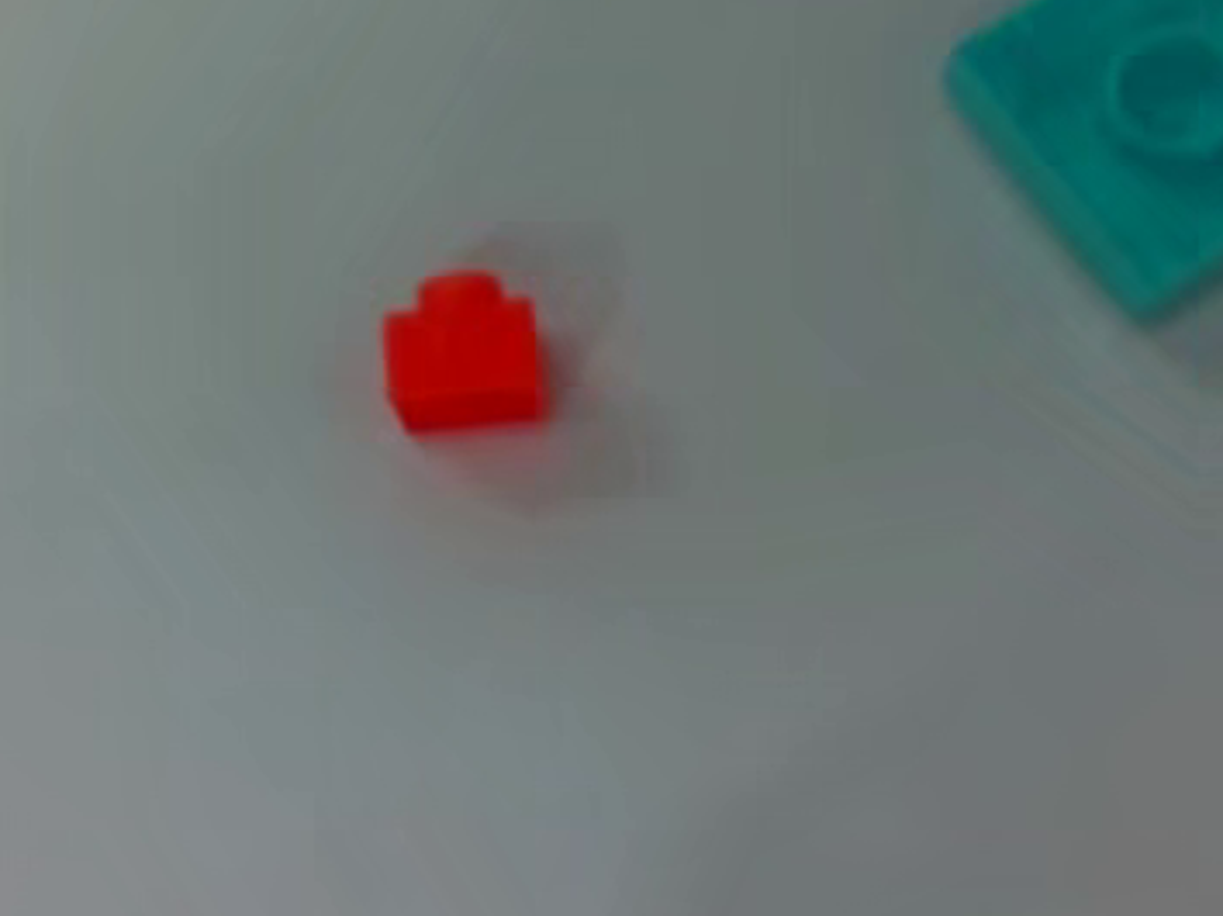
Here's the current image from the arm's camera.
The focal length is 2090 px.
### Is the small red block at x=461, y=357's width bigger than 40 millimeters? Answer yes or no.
no

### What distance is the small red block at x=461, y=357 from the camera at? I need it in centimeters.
21.5 centimeters

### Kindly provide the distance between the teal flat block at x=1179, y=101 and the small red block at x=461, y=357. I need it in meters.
0.078 meters

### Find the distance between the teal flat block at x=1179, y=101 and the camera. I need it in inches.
8.5 inches

